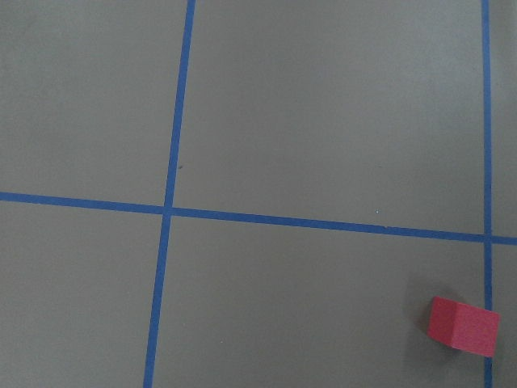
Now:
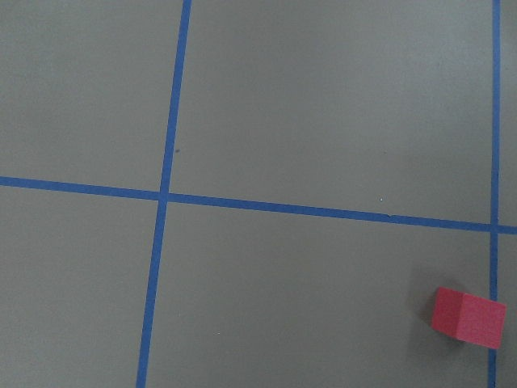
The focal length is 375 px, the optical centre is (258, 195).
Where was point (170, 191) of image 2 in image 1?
[174, 205]
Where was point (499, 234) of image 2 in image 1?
[493, 245]
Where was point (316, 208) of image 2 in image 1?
[314, 220]
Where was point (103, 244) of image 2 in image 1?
[110, 257]
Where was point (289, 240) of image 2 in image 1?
[289, 252]
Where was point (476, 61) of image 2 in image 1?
[467, 77]
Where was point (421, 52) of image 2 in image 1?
[414, 69]
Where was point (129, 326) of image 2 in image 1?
[135, 336]
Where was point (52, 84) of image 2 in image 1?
[61, 104]
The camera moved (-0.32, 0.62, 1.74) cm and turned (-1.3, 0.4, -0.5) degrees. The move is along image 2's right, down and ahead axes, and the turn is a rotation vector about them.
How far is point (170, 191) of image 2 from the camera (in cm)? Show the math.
In image 1: (174, 205)
Lens distortion: small
Corrected for the turn = (174, 205) rotated by (1.3, -0.4, 0.5) degrees = (171, 196)
Parallax in y = 196 - 191 = 5 px, too small to triangulate
Depth ≈ 43.3 cm
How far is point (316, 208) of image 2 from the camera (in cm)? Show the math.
In image 1: (314, 220)
Lens distortion: small
Corrected for the turn = (314, 220) rotated by (1.3, -0.4, 0.5) degrees = (311, 212)
Parallax in x = 311 - 316 = -5 px, too small to triangulate
Depth ≈ 44.5 cm
